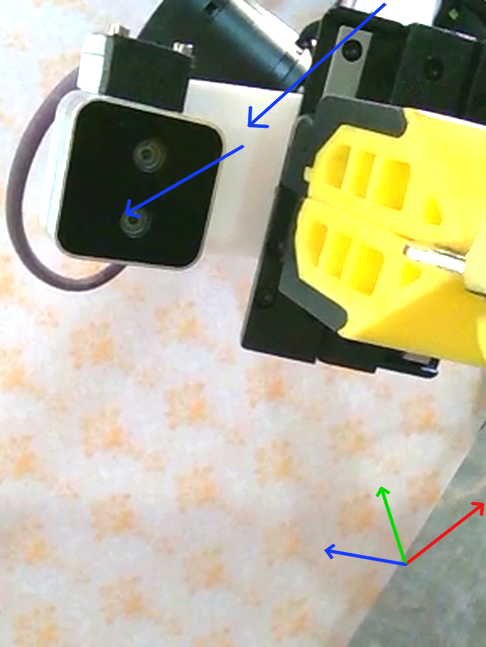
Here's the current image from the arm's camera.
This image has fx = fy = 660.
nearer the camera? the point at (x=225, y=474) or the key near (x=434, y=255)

key near (x=434, y=255)

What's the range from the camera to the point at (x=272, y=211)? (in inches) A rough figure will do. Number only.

8

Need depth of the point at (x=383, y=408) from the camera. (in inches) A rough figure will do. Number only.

31

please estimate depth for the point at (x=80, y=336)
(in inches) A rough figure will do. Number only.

28

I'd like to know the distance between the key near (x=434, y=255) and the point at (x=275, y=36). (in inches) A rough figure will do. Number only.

7

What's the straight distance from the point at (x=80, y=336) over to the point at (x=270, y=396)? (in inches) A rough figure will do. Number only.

9

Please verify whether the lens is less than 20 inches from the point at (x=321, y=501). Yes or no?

No

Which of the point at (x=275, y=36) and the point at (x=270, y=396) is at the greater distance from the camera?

point at (x=270, y=396)

